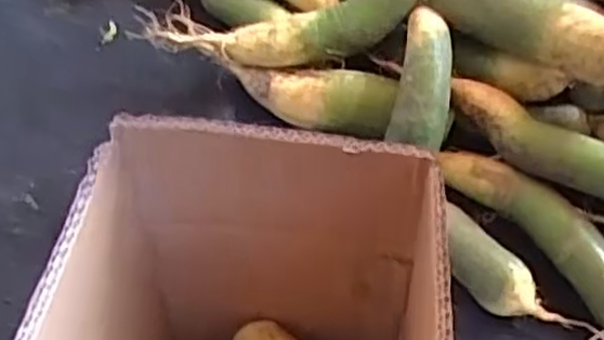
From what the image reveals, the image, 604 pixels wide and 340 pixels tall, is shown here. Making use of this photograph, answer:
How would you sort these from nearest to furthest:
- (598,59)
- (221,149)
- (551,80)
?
(221,149)
(598,59)
(551,80)

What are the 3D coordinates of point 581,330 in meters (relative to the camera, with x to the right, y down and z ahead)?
(0.233, 0.135, 0.636)

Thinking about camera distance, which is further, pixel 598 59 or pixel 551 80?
pixel 551 80

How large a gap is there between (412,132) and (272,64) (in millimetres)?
167

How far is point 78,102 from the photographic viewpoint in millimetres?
826

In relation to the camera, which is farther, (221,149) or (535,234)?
(535,234)

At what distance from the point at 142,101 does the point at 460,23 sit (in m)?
0.328

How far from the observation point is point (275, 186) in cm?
36.0

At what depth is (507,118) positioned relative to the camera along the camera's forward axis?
693 mm

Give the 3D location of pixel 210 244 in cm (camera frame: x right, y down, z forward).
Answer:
(-4.4, 3.6, 40.6)

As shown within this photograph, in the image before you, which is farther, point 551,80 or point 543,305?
point 551,80

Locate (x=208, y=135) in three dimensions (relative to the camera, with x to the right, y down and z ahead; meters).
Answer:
(-0.038, -0.015, 0.340)

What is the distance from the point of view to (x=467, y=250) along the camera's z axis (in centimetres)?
65.5

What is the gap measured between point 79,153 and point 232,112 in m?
0.146

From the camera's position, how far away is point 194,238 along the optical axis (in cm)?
40.5

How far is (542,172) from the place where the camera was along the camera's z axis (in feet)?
2.228

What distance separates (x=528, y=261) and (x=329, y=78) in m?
0.258

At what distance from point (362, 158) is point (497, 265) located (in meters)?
0.357

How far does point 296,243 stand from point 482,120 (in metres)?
0.379

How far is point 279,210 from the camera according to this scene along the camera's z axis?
375 millimetres

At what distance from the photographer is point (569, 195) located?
2.269 ft

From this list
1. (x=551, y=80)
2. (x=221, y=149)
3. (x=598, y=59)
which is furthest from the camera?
(x=551, y=80)

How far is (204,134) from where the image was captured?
340 mm
